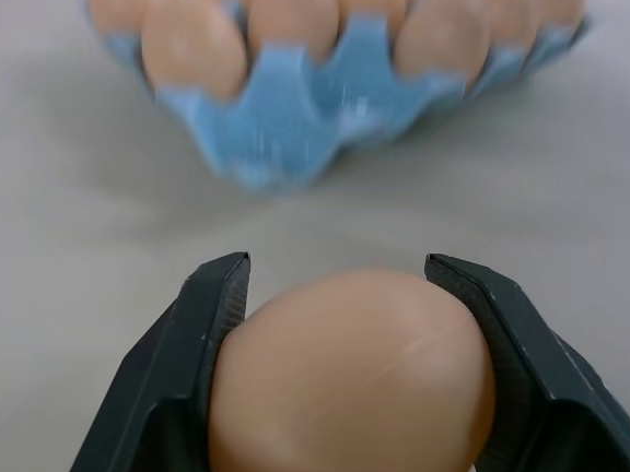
the spot at [492, 295] distance from viewpoint ... 7 centimetres.
viewer distance to the spot at [182, 56] ... 17 centimetres.
camera-nearest of the spot at [296, 165] and the spot at [448, 463] ... The spot at [448, 463].
the spot at [182, 51] z distance from camera ... 17 centimetres.
camera range to the spot at [251, 14] ... 17 centimetres.
the spot at [423, 59] camera depth ... 18 centimetres.
the spot at [423, 59] ↔ the spot at [182, 56] distance ... 10 centimetres.
